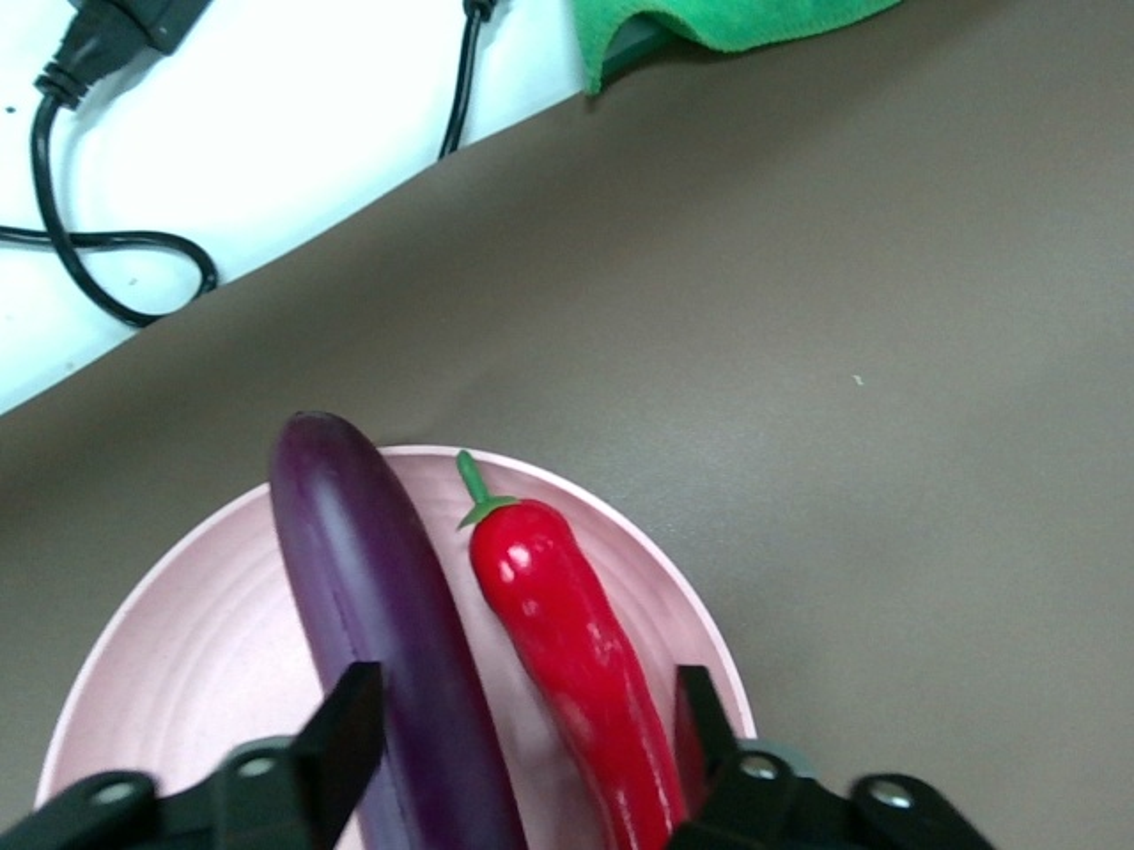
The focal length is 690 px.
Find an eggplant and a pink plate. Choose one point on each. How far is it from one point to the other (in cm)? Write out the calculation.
Eggplant: at (367, 583), depth ≈ 16.3 cm
Pink plate: at (199, 668), depth ≈ 21.0 cm
Difference across the image ≈ 7.6 cm
Depth difference = 21.0 - 16.3 = 4.7 cm
Straight-line distance = √(difference across the image² + depth difference²) = √(7.6² + 4.7²) = 8.9 cm
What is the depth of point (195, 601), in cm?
21.0
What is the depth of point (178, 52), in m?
0.275
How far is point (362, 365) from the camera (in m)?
0.242
